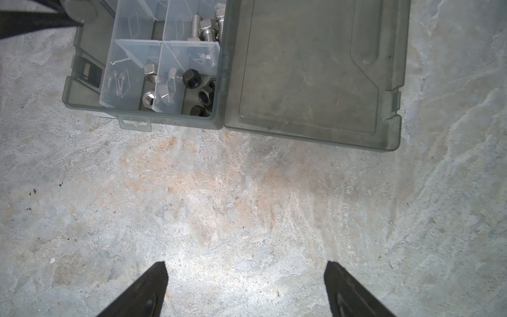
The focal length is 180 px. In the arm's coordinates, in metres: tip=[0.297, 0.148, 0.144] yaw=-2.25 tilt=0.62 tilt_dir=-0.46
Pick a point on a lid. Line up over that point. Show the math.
Lid: pixel (314, 73)
Spot straight below the gripper: (259, 228)
Offset right in the image ≈ 0.075 m
Offset up in the image ≈ 0.184 m
Image right, in the arm's axes = (cos(yaw), sin(yaw)) = (cos(-2.25), sin(-2.25)) = (-0.628, -0.778)
Image up, in the arm's axes = (-sin(yaw), cos(yaw)) = (0.778, -0.628)
Move = offset right × image right + offset up × image up = 0.075 × (-0.628, -0.778) + 0.184 × (0.778, -0.628) = (0.096, -0.174) m
New position = tip + move = (0.297, 0.148) + (0.096, -0.174) = (0.393, -0.026) m
Distance to move = √(0.096² + (-0.174)²) = 0.199 m
Lined up already (within 0.02 m)? 0.199 ≥ 0.02, so no
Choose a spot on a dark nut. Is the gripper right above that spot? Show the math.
Dark nut: pixel (191, 75)
Spot straight below the gripper: (259, 228)
Offset right in the image ≈ -0.083 m
Offset up in the image ≈ 0.182 m
Image right, in the arm's axes = (cos(yaw), sin(yaw)) = (cos(-2.25), sin(-2.25)) = (-0.628, -0.778)
Image up, in the arm's axes = (-sin(yaw), cos(yaw)) = (0.778, -0.628)
Move = offset right × image right + offset up × image up = -0.083 × (-0.628, -0.778) + 0.182 × (0.778, -0.628) = (0.194, -0.050) m
New position = tip + move = (0.297, 0.148) + (0.194, -0.050) = (0.491, 0.098) m
Distance to move = √(0.194² + (-0.050)²) = 0.200 m
Lined up (within 0.02 m)? 0.200 ≥ 0.02, so no
